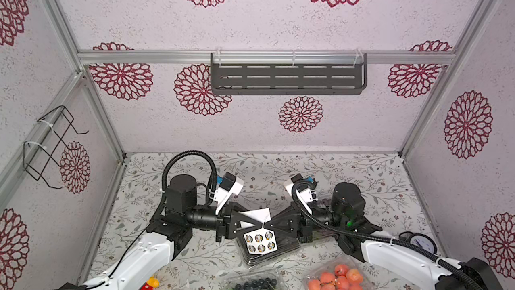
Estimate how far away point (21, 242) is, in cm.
74.6
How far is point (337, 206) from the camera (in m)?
0.660
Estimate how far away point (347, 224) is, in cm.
66.0
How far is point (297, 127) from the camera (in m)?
1.198
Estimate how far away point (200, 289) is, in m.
0.883
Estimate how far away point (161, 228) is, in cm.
62.4
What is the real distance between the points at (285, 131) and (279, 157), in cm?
11.1
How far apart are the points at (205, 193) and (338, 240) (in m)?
0.313
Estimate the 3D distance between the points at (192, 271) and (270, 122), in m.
0.622
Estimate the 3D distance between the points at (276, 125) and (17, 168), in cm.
83.3
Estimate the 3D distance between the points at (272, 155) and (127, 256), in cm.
80.9
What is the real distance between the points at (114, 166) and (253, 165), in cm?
58.6
